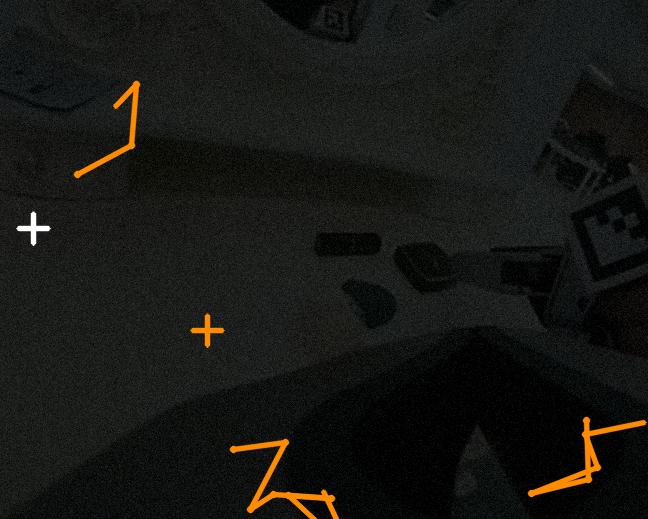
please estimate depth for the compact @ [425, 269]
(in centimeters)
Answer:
The compact @ [425, 269] has a depth from the camera of 37.0 cm.
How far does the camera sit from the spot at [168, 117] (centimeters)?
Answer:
Measured from the camera, the spot at [168, 117] is 31.7 cm away.
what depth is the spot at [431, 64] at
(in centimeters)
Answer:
The spot at [431, 64] sits 42.3 cm from the camera.
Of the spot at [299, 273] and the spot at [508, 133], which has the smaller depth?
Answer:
From the camera's viewpoint, the closer of the spot at [299, 273] and the spot at [508, 133] is the spot at [299, 273].
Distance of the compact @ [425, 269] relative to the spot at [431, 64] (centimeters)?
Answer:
The straight-line distance between the spot at [431, 64] and the compact @ [425, 269] is 31.0 cm.
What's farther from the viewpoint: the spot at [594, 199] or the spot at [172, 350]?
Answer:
Between the spot at [594, 199] and the spot at [172, 350], the object deeper in the scene is the spot at [172, 350].
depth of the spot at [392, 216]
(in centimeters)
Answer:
The depth of the spot at [392, 216] is 48.1 cm.
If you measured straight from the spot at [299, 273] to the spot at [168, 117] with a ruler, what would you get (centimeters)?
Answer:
Going straight from the spot at [299, 273] to the spot at [168, 117] covers 19.7 cm.
